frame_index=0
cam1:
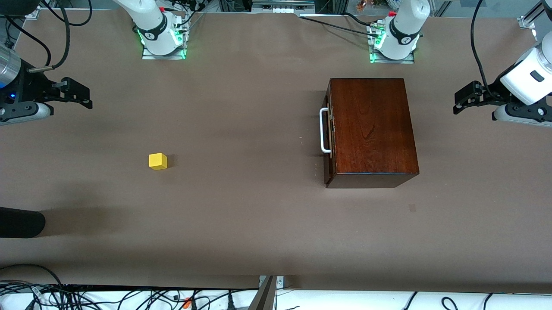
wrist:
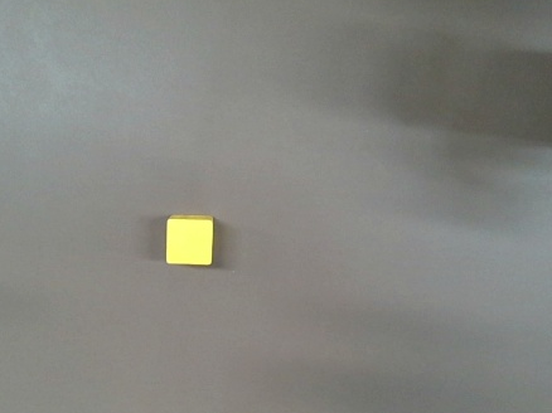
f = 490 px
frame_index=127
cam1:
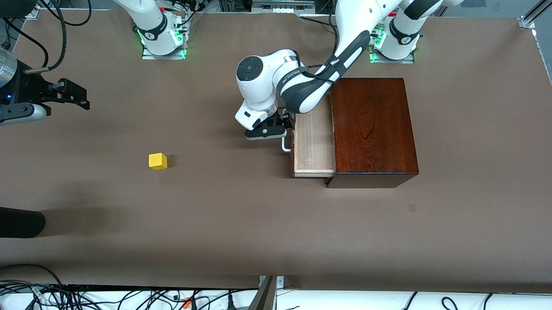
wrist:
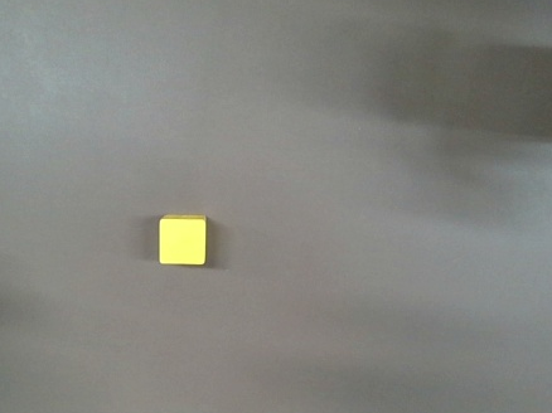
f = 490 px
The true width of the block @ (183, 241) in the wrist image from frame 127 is 5 cm.
